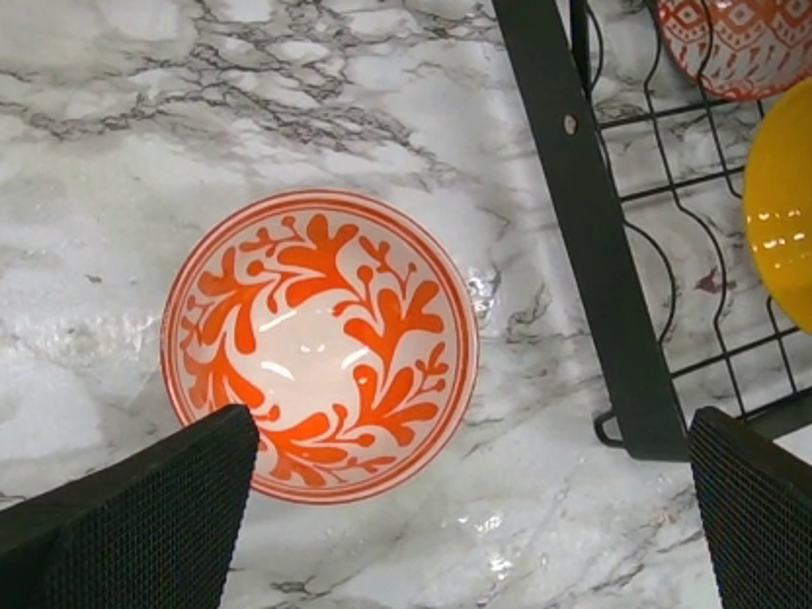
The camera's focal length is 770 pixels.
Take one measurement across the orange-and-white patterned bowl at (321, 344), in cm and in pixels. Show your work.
Actual size ≈ 11.4 cm
Edge pixels: (205, 235), (439, 450)
Size in the image = √((439 − 205)² + (450 − 235)²) = 318 px
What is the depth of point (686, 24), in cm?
40.8
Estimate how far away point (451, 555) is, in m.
0.346
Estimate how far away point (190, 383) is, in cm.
26.9
